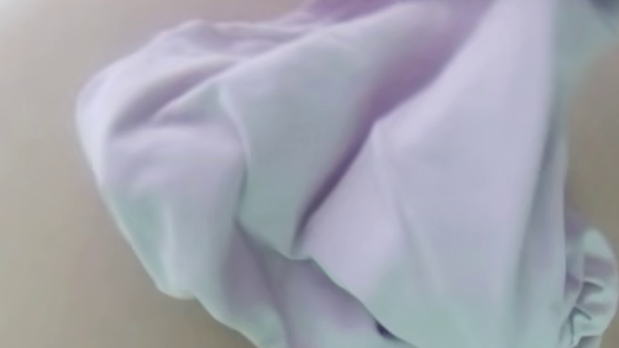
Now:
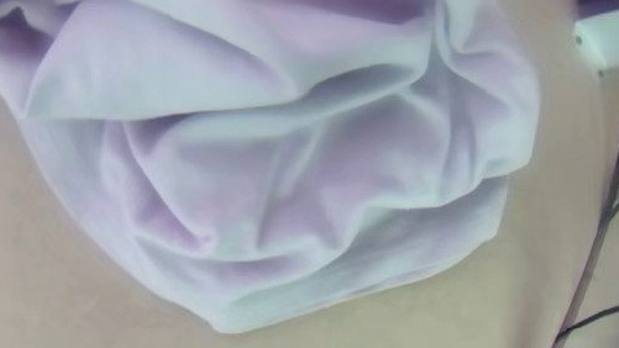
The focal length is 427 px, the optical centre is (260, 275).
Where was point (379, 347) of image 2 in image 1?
out of view
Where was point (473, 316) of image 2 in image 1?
out of view
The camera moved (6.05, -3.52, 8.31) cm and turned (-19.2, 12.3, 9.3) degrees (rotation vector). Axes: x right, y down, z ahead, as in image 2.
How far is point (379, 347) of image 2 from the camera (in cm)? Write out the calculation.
Same point in image 1: out of view, so can't triangulate
Depth: about 23.0 cm
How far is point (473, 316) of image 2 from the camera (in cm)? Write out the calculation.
Same point in image 1: out of view, so can't triangulate
Depth: about 24.6 cm
